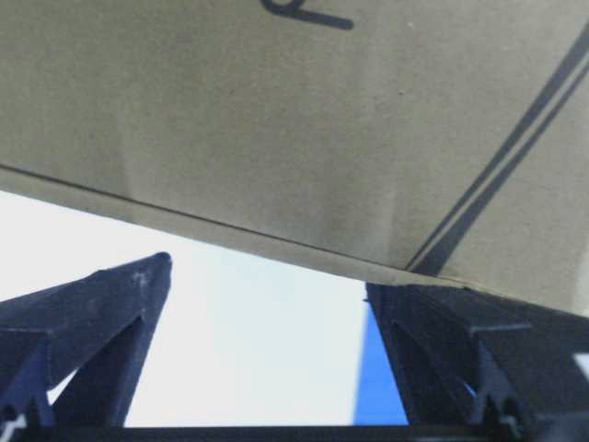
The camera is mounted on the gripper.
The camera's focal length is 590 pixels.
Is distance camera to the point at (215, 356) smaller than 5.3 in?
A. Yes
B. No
B. No
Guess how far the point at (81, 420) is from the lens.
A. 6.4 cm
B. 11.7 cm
B. 11.7 cm
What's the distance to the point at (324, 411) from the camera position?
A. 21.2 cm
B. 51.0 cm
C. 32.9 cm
C. 32.9 cm
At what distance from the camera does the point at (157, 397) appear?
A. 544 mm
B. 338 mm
B. 338 mm
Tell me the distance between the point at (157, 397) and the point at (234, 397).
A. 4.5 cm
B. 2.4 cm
A. 4.5 cm
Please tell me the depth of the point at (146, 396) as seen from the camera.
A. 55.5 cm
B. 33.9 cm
B. 33.9 cm
